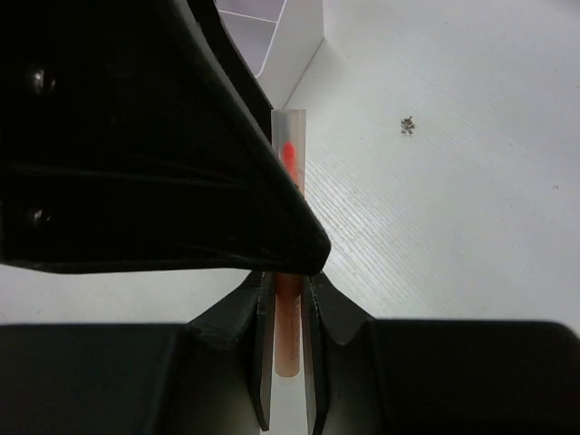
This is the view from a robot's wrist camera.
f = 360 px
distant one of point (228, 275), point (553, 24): point (553, 24)
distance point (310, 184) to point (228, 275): 11.6 centimeters
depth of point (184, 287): 32.6 centimeters
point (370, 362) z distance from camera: 3.7 centimeters
